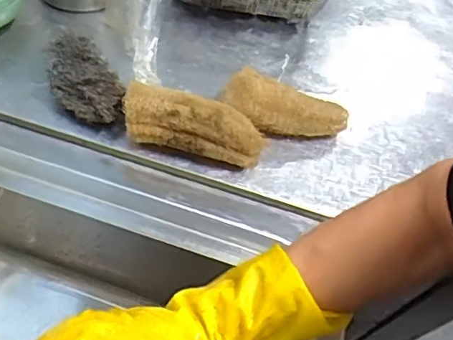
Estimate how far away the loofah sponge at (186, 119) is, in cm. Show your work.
Opposite edges: (123, 108), (265, 142)
Physical span ≈ 16.0 cm
Apparent span = √((265 - 123)² + (142 - 108)²) = 146 px
Focal length ≈ 530 px
Distance = focal length × physical span / apparent span = 530 × 16.0 / 146 = 58.1 cm
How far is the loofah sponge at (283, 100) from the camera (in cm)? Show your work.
Opposite edges: (224, 86), (337, 133)
Physical span ≈ 13.8 cm
Apparent span = √((337 - 224)² + (133 - 86)²) = 122 px
Distance = focal length × physical span / apparent span = 530 × 13.8 / 122 = 60.0 cm
